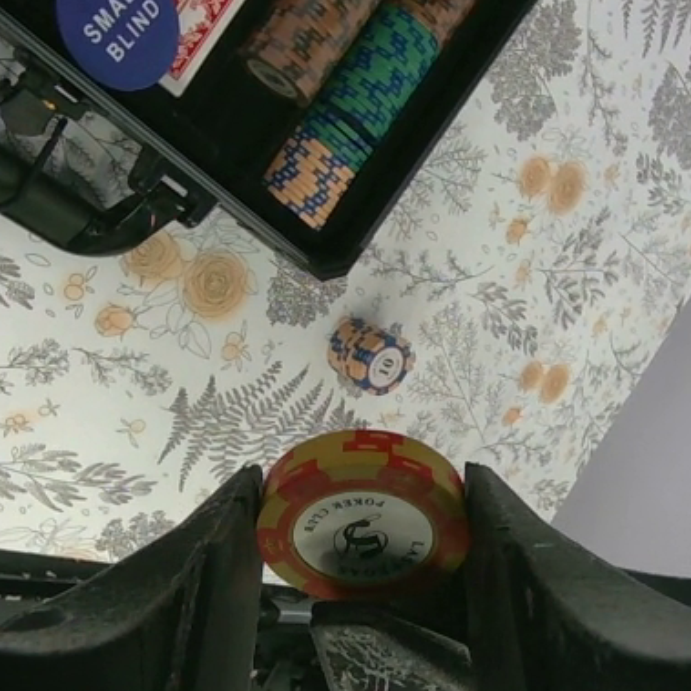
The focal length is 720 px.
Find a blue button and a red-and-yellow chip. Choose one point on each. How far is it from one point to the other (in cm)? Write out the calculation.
Blue button: at (113, 2), depth ≈ 26.3 cm
Red-and-yellow chip: at (360, 522), depth ≈ 13.0 cm
Offset in the image plane ≈ 19.3 cm
Depth offset = 26.3 - 13.0 = 13.3 cm
Distance = √(offset in the image plane² + depth offset²) = √(19.3² + 13.3²) = 23.4 cm
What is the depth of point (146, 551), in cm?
9.9
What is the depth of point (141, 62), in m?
0.28
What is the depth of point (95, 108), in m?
0.27
